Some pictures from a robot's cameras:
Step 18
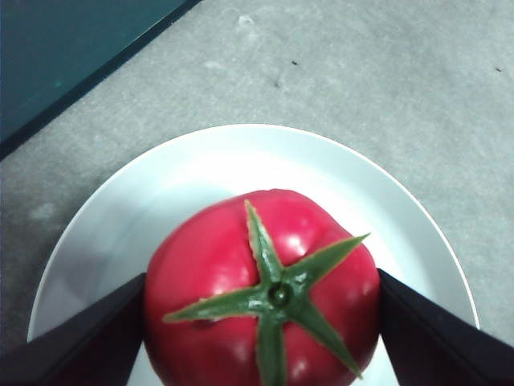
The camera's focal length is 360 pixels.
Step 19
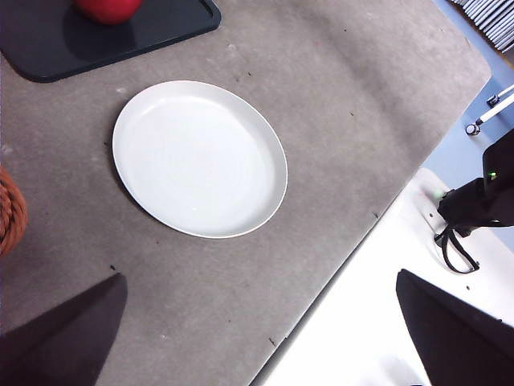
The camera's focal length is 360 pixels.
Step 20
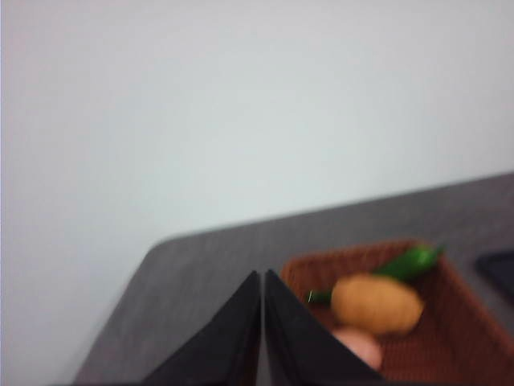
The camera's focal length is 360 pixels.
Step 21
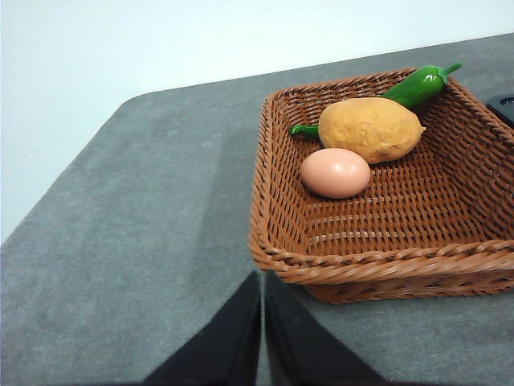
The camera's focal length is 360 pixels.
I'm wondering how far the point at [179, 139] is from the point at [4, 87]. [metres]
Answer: 0.43 meters.
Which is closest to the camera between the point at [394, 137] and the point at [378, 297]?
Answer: The point at [378, 297].
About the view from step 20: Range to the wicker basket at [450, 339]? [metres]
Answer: 0.38 meters.
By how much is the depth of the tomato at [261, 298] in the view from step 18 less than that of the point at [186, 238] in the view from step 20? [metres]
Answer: 0.69 meters.
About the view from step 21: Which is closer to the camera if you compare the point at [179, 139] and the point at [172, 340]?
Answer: The point at [172, 340].
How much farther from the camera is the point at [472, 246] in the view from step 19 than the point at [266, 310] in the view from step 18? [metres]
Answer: 0.44 meters.
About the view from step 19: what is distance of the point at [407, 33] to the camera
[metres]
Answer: 0.74 meters.
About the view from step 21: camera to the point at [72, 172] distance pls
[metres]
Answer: 0.48 meters.
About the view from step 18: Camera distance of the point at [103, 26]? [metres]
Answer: 0.22 meters.
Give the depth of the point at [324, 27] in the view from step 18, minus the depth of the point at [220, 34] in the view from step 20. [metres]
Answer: -0.40 meters.
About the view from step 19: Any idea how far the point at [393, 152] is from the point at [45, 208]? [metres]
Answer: 0.45 meters.
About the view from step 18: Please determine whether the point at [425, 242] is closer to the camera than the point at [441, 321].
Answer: No.
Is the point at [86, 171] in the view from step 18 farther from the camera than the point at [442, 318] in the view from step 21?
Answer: No.
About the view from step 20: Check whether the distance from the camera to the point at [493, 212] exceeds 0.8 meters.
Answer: No.
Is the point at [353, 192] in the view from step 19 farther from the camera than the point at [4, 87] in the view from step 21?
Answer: No.
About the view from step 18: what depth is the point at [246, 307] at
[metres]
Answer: 0.10 meters.
